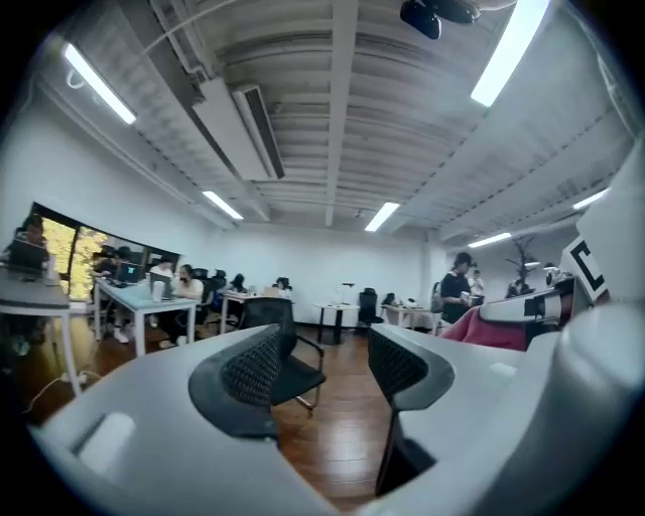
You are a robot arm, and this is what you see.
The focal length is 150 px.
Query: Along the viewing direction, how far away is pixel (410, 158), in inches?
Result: 70.4in
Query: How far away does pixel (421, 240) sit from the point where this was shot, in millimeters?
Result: 3946mm
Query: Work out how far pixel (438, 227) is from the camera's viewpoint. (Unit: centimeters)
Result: 375.2cm
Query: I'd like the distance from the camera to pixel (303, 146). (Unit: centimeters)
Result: 185.1cm
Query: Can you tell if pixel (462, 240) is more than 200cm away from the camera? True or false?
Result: True
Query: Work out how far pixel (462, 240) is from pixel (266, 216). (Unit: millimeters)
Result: 5810mm
